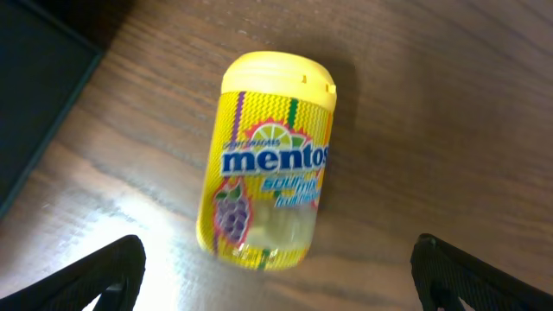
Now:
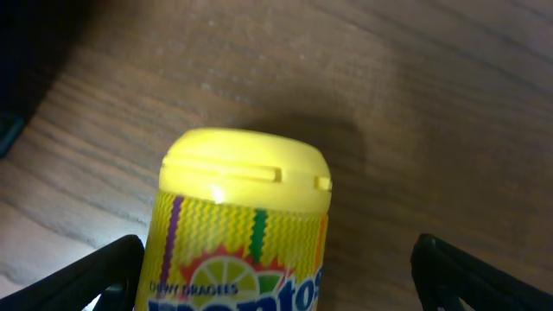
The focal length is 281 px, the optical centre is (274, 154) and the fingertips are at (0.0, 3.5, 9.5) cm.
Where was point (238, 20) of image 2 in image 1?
out of view
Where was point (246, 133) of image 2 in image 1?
[283, 53]
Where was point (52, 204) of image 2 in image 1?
[127, 118]
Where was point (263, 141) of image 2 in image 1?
[294, 58]
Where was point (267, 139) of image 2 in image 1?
[297, 57]
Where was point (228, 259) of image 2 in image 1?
[274, 125]
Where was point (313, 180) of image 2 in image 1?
[325, 86]
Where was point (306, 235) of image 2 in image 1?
[320, 118]
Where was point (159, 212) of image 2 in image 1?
[228, 103]
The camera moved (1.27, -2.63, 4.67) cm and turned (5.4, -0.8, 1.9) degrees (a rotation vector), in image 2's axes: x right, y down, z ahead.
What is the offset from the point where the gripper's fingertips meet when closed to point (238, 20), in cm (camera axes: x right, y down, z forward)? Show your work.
In image 1: out of view, so can't triangulate
Depth by eye ≈ 13.6 cm
Right of the camera = (x - centre x) × depth / focal length = (238 - 274) × 13.6 / 281 = -1.7 cm
Down from the camera = (y - centre y) × depth / focal length = (20 - 154) × 13.6 / 281 = -6.5 cm
Offset = (right, down, depth) - fingertips = (-1.7, -6.5, 13.6) - (0.0, 3.5, 9.5) = (-1.7, -10.0, 4.1) cm
Is that point where the fingertips would close? no
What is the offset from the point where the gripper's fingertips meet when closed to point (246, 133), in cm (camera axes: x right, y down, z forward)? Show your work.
In image 1: (283, 53)
Lens distortion: small
Without the rotation = (283, 53) rotated by (-5.4, 0.8, -1.9) degrees = (284, 82)
Shift in y = 82 - 133 = -51 px
Pixels from centre = 82 - 154 = -72 px
Depth = (focal length × move down - pixels from centre × move ahead) / shift = (281 × (-2.63) - (-72) × 4.67) / (-51) = (-739.03 - (-336.24)) / (-51) = -402.79 / (-51) = 7.9 cm
Right of the camera = (x - centre x) × depth / focal length = (246 - 274) × 7.9 / 281 = -0.8 cm
Down from the camera = (y - centre y) × depth / focal length = (133 - 154) × 7.9 / 281 = -0.6 cm
Offset = (right, down, depth) - fingertips = (-0.8, -0.6, 7.9) - (0.0, 3.5, 9.5) = (-0.8, -4.1, -1.6) cm
Is that point where the fingertips would close? no
